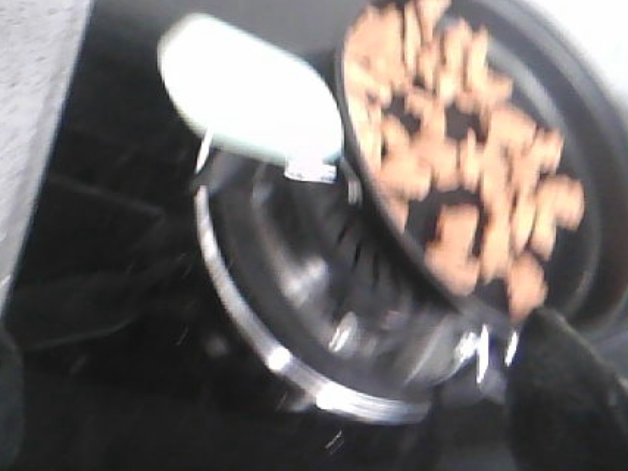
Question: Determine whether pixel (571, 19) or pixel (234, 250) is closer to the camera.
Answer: pixel (234, 250)

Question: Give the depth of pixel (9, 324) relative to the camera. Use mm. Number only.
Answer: 243

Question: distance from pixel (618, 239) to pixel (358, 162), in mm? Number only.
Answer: 147

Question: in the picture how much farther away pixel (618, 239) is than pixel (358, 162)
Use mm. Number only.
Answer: 84

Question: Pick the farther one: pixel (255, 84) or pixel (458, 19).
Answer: pixel (458, 19)

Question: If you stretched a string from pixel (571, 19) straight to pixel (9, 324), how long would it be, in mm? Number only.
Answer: 463

